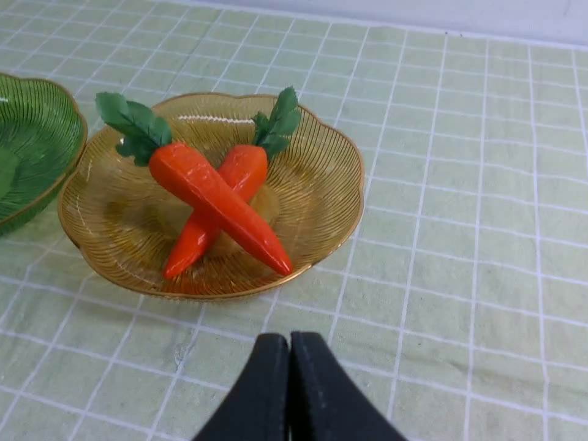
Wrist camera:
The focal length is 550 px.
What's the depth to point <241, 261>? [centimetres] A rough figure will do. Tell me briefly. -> Point <241, 261> is at a depth of 45 cm.
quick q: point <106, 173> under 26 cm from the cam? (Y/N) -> N.
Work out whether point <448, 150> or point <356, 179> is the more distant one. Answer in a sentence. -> Of point <448, 150> and point <356, 179>, the one sitting further away is point <448, 150>.
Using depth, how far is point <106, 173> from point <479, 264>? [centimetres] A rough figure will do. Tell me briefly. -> Point <106, 173> and point <479, 264> are 33 cm apart.
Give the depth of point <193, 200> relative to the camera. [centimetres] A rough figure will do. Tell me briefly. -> The picture puts point <193, 200> at a depth of 44 cm.
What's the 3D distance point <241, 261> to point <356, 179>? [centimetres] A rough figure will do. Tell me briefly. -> The 3D distance between point <241, 261> and point <356, 179> comes to 12 cm.
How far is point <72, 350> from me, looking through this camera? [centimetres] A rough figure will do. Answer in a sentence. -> In this image, the depth of point <72, 350> is roughly 39 cm.
